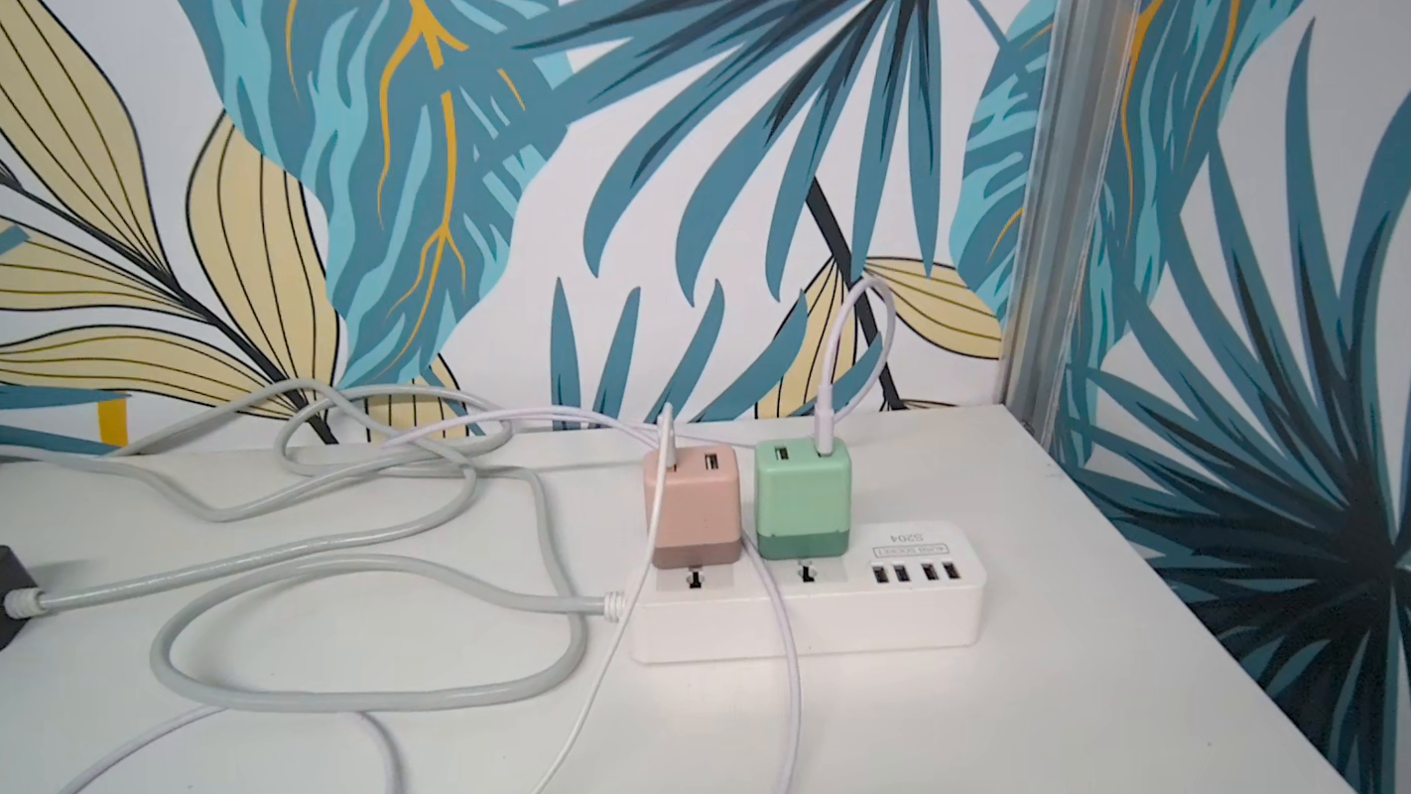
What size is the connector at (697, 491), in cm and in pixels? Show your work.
Actual size ≈ 5.1 cm
Endpoints: (697, 447), (697, 567)
Size in the image = 567 - 447 = 120 px
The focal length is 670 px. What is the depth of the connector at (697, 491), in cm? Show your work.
Depth = focal length · actual size / size in the image = 670 · 5.1 / 120 = 28.5 cm
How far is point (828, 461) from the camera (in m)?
0.29
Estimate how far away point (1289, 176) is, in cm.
31.4
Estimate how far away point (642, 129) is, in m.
0.45
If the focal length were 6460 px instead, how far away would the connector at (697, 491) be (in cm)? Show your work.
Depth = focal length · actual size / size in the image = 6460 · 5.1 / 120 = 274.6 cm
